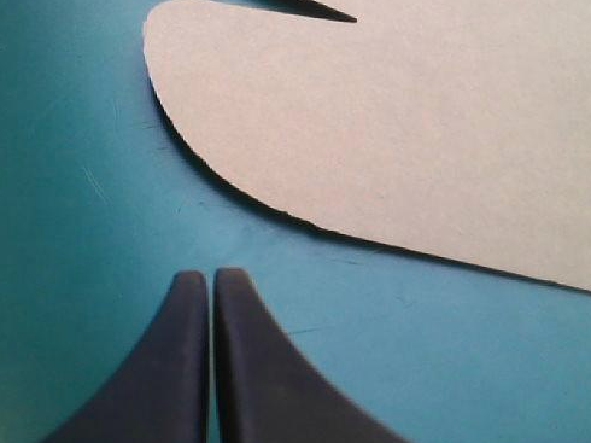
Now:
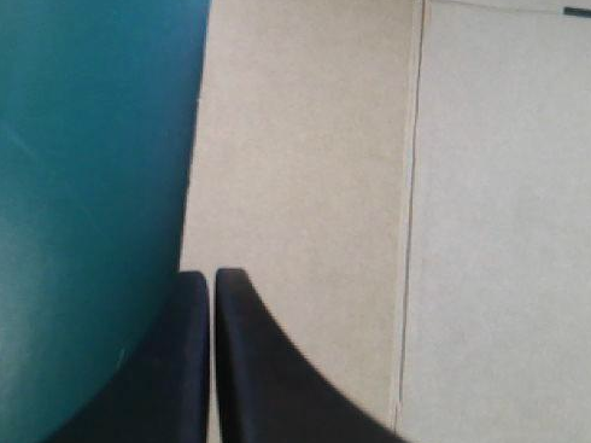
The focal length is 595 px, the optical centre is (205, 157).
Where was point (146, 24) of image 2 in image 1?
out of view
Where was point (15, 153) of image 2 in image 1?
out of view
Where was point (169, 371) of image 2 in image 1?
on the gripper
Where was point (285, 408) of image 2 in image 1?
on the gripper
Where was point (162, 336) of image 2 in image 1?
on the gripper
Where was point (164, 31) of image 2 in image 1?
out of view
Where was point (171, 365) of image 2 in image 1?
on the gripper
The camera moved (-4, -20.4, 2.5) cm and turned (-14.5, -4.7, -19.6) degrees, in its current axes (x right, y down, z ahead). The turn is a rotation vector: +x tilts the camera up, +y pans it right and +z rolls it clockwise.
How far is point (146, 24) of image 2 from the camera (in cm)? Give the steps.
In image 1: out of view, so can't triangulate
Estimated depth ≈ 26.0 cm
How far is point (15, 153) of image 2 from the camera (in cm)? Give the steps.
In image 1: out of view, so can't triangulate
Estimated depth ≈ 25.2 cm
